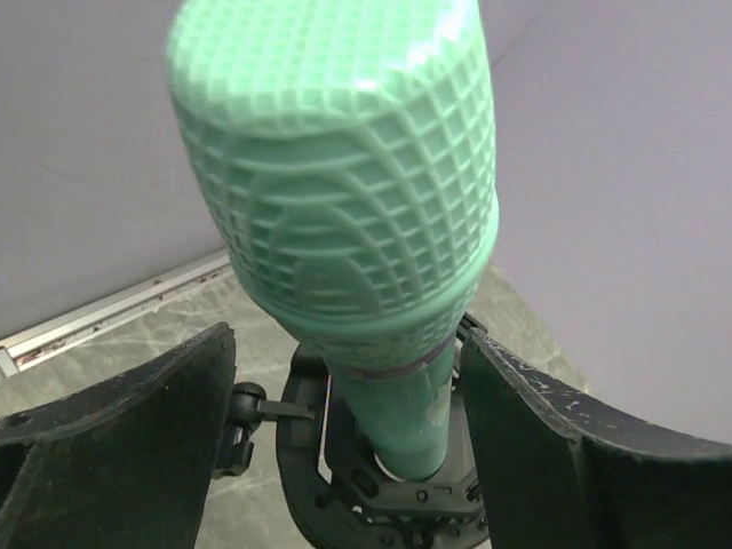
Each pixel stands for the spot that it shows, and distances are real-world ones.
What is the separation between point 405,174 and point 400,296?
0.066 feet

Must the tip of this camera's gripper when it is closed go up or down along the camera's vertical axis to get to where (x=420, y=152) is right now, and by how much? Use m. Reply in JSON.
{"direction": "up", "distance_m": 0.031}

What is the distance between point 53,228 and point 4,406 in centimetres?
14.9

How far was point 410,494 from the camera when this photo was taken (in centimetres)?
16.4

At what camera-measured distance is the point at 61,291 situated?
16.98 inches

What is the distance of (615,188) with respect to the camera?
2.151ft

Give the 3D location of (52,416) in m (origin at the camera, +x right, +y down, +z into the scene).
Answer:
(-0.050, 0.023, 0.078)

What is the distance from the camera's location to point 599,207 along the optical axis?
26.71 inches

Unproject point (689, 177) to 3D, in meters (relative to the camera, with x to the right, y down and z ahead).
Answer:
(0.397, -0.119, 0.599)

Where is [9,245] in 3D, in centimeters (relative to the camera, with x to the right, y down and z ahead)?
(-24.8, -2.0, 34.1)

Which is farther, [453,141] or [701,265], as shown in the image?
[701,265]

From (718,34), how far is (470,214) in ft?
2.138

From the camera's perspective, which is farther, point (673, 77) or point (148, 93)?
point (673, 77)

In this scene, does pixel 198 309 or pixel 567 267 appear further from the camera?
pixel 567 267

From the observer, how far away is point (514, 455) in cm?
9.3

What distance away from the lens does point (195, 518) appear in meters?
0.115

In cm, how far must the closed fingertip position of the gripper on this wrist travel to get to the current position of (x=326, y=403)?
5.4

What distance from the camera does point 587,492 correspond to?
0.062 m

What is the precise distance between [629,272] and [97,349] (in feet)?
2.163

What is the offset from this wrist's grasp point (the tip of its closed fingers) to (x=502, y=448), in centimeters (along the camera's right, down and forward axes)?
(3.4, 1.8, -4.8)

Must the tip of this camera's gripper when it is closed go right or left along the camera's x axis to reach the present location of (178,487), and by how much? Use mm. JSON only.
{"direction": "left", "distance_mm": 34}

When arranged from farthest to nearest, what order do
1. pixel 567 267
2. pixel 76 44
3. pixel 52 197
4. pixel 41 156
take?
pixel 567 267 > pixel 52 197 > pixel 41 156 > pixel 76 44

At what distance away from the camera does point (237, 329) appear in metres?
0.515

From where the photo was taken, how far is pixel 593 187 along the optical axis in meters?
0.675

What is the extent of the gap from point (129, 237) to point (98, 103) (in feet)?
0.552

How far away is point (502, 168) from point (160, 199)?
1.686 feet

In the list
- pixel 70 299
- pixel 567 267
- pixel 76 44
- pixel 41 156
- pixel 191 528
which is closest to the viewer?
pixel 191 528
